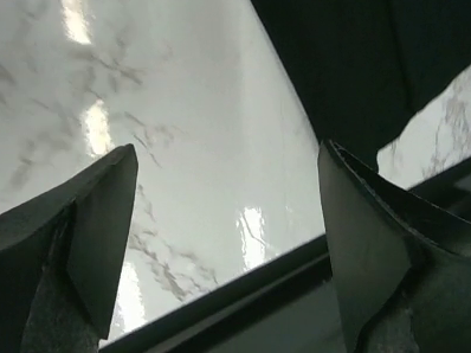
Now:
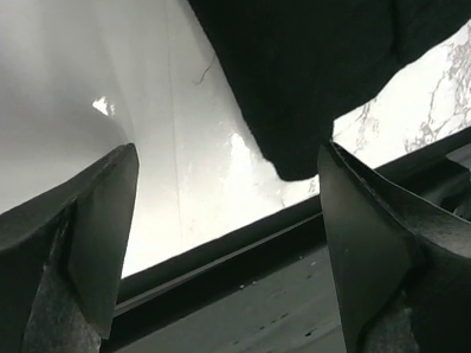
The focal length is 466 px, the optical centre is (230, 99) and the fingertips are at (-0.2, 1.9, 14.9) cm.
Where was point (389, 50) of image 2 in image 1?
[404, 105]
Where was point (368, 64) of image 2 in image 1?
[393, 115]
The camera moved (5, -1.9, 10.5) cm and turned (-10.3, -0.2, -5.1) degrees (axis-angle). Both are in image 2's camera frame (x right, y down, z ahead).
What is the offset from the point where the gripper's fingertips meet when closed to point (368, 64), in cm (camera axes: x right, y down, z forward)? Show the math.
Same point in image 1: (393, 115)
Lens distortion: small
Corrected for the turn = (393, 115) rotated by (10.3, 0.2, 5.1) degrees = (398, 46)
Shift in x = 398 - 368 = 30 px
Pixels from centre = 398 - 230 = 168 px
Depth = (focal length * move right - pixels from centre * move ahead) / shift = (466 * 5 - 168 * 10.5) / 30 = (2330 - 1764) / 30 = 566 / 30 = 18.9 cm
Right of the camera = (x - centre x) * depth / focal length = (368 - 230) * 18.9 / 466 = 5.6 cm
Down from the camera = (y - centre y) * depth / focal length = (64 - 99) * 18.9 / 466 = -1.4 cm
Offset = (right, down, depth) - fingertips = (5.6, -1.4, 18.9) - (-0.2, 1.9, 14.9) = (5.8, -3.3, 4.0) cm
Between the fingers? no
